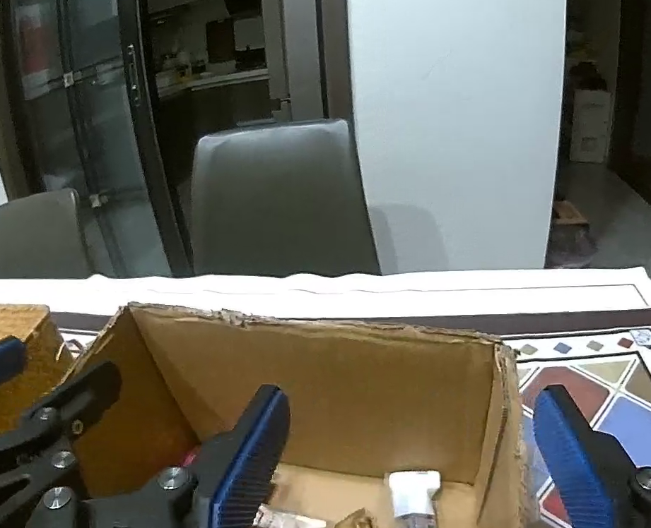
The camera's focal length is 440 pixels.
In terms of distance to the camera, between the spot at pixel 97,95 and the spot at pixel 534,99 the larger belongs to the spot at pixel 97,95.
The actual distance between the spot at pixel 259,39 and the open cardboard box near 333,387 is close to 3.584 meters.
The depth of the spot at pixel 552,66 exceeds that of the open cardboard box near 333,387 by 0.755 meters.
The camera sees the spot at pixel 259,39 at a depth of 3.228 meters.
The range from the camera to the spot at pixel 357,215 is 0.916 meters.
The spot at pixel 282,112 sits 1.476 meters from the camera.
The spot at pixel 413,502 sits 0.247 meters from the camera.
